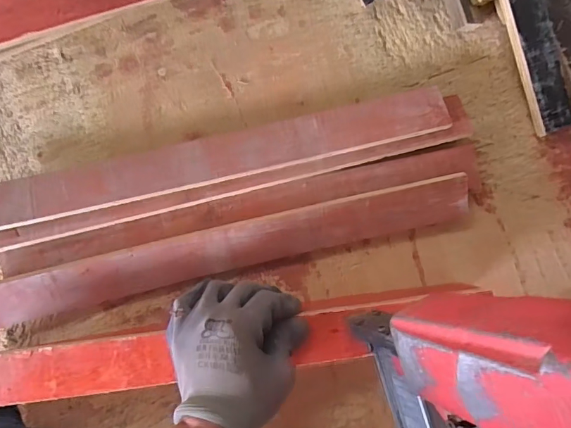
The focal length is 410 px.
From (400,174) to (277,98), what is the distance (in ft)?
0.51

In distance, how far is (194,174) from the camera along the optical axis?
16.31 inches

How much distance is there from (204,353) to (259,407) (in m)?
0.06

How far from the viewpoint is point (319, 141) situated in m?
0.43

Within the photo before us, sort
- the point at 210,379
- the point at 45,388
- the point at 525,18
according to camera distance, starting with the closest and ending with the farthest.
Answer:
1. the point at 210,379
2. the point at 45,388
3. the point at 525,18

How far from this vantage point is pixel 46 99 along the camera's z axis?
0.43m

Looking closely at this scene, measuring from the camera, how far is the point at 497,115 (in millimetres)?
483

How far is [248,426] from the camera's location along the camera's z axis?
0.32m

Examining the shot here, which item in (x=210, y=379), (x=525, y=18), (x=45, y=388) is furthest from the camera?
(x=525, y=18)

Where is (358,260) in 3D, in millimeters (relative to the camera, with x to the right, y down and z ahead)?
(80, 51, 458)

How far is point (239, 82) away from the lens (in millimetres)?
447

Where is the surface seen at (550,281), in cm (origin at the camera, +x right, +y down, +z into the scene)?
(29.6, 7.5, 48.3)

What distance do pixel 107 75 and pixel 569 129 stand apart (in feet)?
1.72

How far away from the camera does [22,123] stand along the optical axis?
0.43 m

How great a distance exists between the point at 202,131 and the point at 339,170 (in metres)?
0.15

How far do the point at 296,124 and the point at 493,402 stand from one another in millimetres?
302

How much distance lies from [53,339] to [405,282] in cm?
38.5

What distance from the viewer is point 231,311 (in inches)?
13.54

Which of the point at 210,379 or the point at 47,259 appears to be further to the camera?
the point at 47,259

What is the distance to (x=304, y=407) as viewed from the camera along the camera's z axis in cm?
44.8

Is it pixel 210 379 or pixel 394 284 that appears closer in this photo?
pixel 210 379

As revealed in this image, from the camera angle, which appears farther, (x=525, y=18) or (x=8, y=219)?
(x=525, y=18)

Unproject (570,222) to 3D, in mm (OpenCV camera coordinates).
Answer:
(321, 10, 489)
